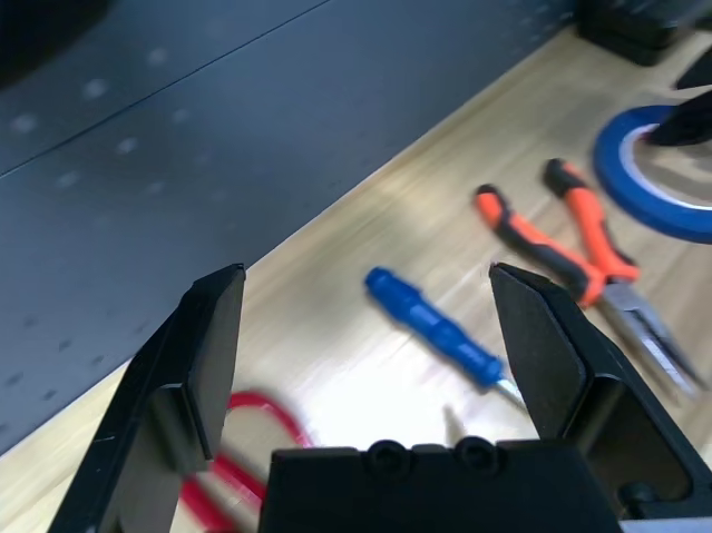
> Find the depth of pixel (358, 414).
22.8 cm
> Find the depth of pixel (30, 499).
21.7 cm
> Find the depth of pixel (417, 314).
24.1 cm
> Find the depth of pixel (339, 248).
28.7 cm
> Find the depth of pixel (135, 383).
7.8 cm
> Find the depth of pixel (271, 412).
23.0 cm
